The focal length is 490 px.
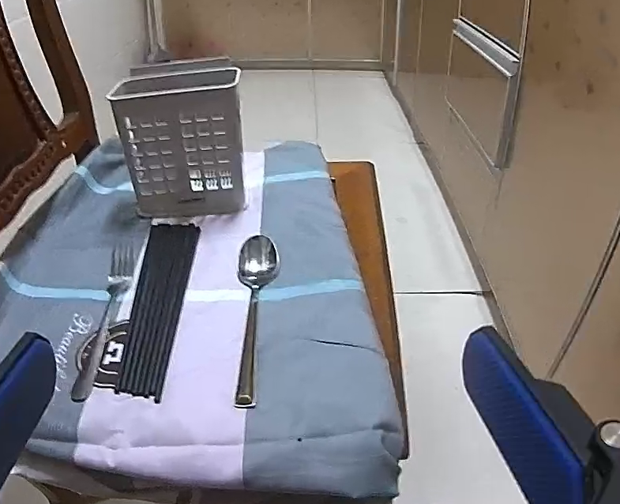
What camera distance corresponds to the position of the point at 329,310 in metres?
0.422

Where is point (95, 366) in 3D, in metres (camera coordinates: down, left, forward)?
(0.102, 0.180, 0.380)

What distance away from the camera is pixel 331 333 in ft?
1.310

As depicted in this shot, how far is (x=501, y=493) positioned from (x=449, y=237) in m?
0.722

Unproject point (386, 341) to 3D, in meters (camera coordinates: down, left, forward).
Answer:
(0.078, -0.067, 0.416)

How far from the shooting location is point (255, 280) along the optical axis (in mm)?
467

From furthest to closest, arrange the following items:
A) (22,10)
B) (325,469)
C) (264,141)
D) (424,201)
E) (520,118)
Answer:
(264,141) > (424,201) > (22,10) > (520,118) > (325,469)

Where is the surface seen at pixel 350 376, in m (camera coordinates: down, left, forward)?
(0.095, -0.031, 0.362)

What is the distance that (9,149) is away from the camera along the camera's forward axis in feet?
1.483

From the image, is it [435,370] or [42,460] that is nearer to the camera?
[42,460]

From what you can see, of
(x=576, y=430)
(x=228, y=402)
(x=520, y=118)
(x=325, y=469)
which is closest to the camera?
(x=576, y=430)

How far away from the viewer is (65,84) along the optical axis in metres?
0.573

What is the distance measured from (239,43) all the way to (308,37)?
14.11 inches

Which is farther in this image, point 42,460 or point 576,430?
point 42,460

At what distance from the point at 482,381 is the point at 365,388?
25.1 centimetres

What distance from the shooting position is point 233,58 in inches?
93.51

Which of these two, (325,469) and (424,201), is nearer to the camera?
(325,469)

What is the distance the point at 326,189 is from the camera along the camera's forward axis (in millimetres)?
584

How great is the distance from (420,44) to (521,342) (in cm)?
112.1

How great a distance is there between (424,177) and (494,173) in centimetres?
53.2

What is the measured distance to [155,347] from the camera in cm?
39.8

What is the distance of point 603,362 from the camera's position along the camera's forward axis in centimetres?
57.7

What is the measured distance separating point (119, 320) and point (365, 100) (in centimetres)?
184.2
